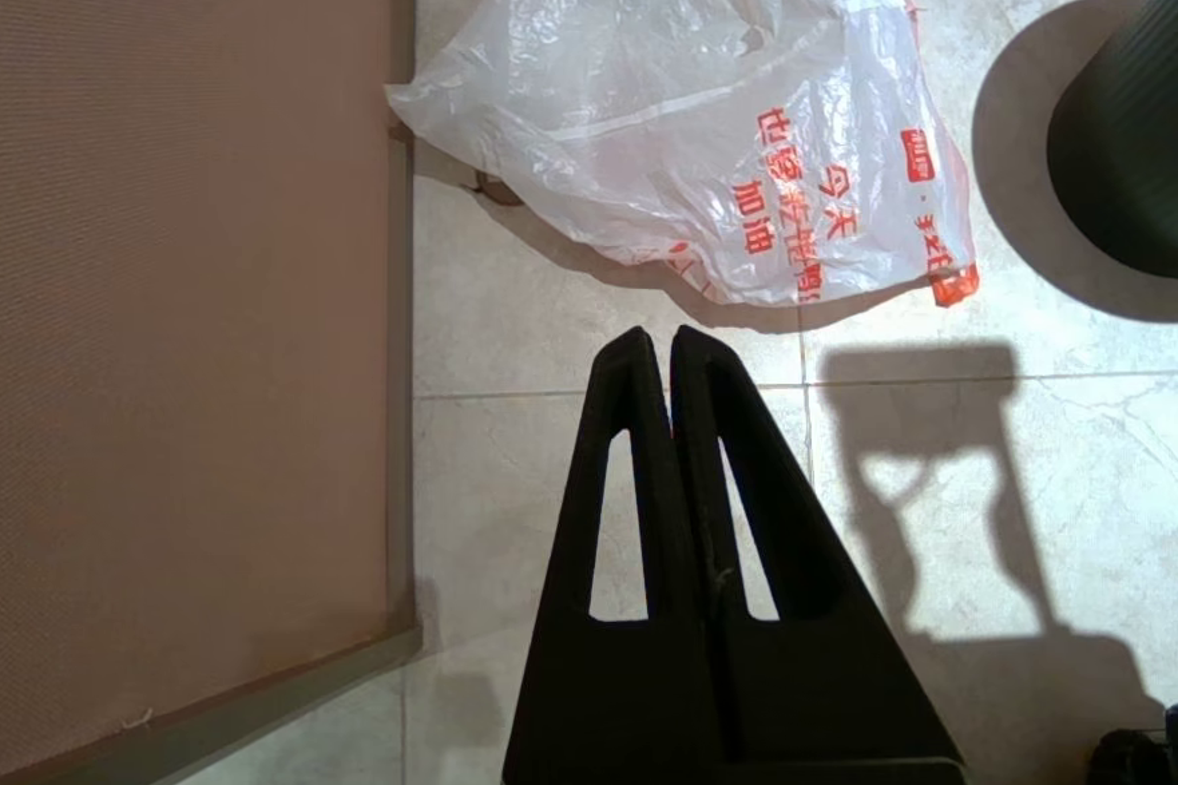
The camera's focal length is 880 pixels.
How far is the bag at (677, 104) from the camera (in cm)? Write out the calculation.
Real size ≈ 37.7 cm
Edges: (392, 104), (931, 104)
Size in pixels = 931 − 392 = 539 px
Distance = focal length × real size / size in pixels = 880 × 37.7 / 539 = 61.6 cm
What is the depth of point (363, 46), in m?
0.616
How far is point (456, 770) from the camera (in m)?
0.630
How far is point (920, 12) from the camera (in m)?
0.730
